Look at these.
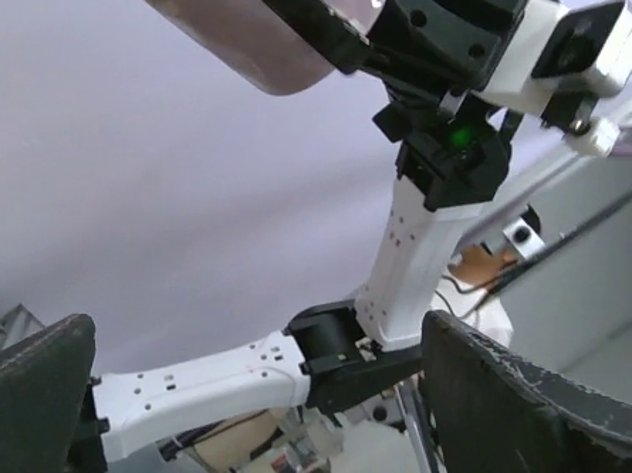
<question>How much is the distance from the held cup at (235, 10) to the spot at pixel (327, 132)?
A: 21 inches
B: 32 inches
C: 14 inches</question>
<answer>A</answer>
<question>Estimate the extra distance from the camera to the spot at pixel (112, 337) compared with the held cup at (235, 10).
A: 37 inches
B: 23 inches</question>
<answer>B</answer>
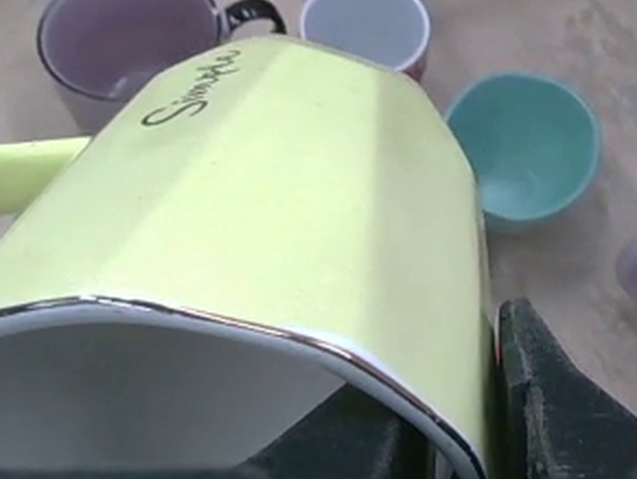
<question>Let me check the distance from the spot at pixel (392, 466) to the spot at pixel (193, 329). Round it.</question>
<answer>1 inch</answer>
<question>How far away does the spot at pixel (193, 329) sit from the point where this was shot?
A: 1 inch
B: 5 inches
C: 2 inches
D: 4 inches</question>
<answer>D</answer>
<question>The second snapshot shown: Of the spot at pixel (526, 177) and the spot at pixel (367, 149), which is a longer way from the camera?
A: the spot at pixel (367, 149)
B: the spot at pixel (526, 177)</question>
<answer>B</answer>
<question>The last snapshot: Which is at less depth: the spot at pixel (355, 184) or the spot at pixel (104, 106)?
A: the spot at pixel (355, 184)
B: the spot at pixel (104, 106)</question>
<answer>A</answer>
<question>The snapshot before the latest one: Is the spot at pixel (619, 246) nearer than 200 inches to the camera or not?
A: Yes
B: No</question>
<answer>A</answer>
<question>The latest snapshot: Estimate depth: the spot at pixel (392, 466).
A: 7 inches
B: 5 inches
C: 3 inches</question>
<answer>C</answer>
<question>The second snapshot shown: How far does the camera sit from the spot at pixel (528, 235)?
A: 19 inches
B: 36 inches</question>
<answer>A</answer>
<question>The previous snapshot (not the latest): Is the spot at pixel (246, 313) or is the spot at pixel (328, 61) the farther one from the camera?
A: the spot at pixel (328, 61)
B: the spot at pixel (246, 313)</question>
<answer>B</answer>
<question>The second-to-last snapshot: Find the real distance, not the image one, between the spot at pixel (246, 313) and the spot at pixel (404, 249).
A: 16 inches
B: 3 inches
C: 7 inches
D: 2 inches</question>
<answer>A</answer>
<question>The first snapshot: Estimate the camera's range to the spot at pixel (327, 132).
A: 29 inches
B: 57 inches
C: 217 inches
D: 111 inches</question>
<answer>A</answer>
